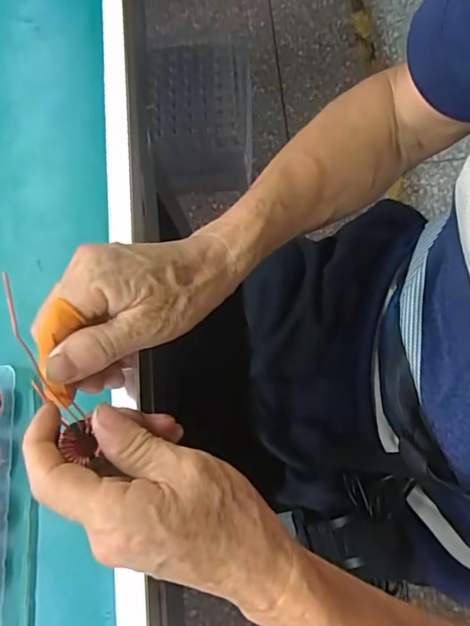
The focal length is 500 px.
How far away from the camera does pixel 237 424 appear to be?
1.644ft

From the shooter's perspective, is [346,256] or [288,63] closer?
[346,256]

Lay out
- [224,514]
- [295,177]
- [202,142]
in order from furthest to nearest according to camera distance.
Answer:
1. [202,142]
2. [295,177]
3. [224,514]

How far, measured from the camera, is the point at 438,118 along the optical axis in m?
0.346

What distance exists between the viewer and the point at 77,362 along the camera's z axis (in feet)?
0.846

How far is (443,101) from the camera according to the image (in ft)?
1.066

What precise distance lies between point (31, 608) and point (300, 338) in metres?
0.267

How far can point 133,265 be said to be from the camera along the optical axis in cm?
26.8

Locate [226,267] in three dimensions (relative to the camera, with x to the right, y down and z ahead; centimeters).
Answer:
(-0.5, -2.7, 30.0)

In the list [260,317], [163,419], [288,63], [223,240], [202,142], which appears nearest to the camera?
[163,419]

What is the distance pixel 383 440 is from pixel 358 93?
26.7 centimetres

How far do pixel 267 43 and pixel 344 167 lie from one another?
1.115 m

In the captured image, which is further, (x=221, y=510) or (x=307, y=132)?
(x=307, y=132)

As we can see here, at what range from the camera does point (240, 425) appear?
19.73 inches

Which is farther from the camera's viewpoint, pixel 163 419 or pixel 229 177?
pixel 229 177

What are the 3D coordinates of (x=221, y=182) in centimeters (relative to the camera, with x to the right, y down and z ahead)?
(-3.0, -29.6, 114.0)

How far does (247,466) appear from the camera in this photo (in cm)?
49.4

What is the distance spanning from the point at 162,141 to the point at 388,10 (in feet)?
2.364

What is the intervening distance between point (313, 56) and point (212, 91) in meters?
0.350

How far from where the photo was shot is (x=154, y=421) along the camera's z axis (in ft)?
0.898

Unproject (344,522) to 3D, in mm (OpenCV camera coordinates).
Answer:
(81, 155, 370)

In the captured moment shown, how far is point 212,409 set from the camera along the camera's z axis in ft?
1.635

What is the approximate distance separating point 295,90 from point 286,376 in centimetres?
101.5
